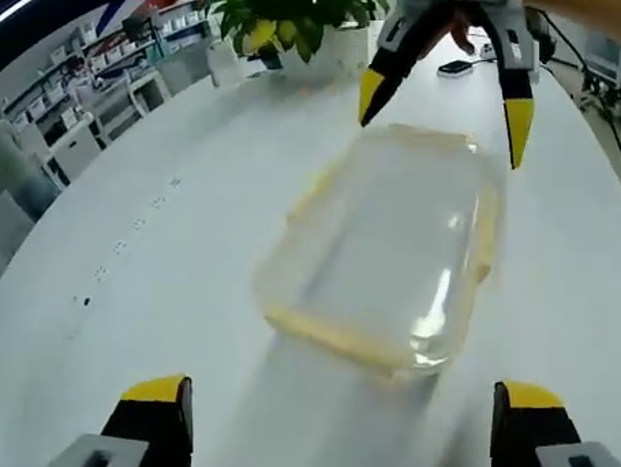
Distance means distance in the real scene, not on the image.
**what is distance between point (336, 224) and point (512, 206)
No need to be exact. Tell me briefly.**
Between point (336, 224) and point (512, 206), the distance is 17 cm.

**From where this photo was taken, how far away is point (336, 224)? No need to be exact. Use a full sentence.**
Seen from the camera, point (336, 224) lies at a depth of 26 cm.

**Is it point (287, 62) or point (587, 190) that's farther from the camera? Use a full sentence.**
Of point (287, 62) and point (587, 190), the more distant from the viewpoint is point (287, 62).

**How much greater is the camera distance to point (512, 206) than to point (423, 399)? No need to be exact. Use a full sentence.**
The distance from the camera to point (512, 206) exceeds that to point (423, 399) by 8 cm.

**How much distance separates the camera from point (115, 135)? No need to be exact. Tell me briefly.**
Point (115, 135) is at a depth of 224 cm.

